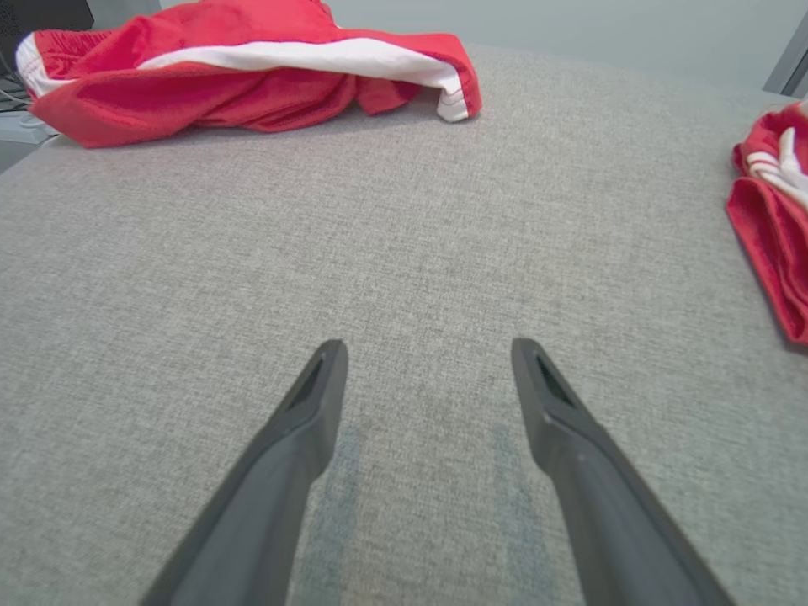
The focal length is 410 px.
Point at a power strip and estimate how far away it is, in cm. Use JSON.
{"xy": [19, 127], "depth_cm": 85.5}
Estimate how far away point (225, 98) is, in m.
0.204
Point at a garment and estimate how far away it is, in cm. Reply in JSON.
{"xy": [247, 64], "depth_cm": 19.1}
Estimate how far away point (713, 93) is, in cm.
30.6
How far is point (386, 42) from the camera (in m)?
0.203
